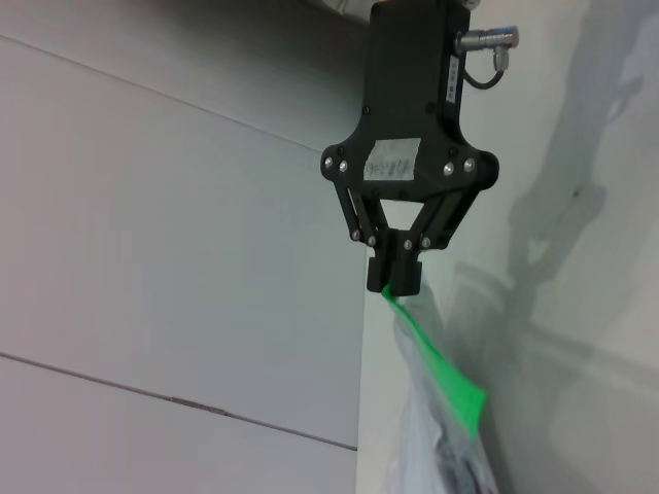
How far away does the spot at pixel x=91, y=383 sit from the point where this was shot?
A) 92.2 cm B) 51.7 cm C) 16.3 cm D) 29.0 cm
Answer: B) 51.7 cm
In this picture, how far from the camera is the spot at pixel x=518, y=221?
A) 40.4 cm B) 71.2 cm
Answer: A) 40.4 cm
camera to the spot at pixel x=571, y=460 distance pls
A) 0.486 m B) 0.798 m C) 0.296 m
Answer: C) 0.296 m
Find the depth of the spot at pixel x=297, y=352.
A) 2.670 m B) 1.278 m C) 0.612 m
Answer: C) 0.612 m
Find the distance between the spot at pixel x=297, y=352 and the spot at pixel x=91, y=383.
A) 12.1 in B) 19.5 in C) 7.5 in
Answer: C) 7.5 in
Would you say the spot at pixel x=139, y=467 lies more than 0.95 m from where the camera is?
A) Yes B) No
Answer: B) No
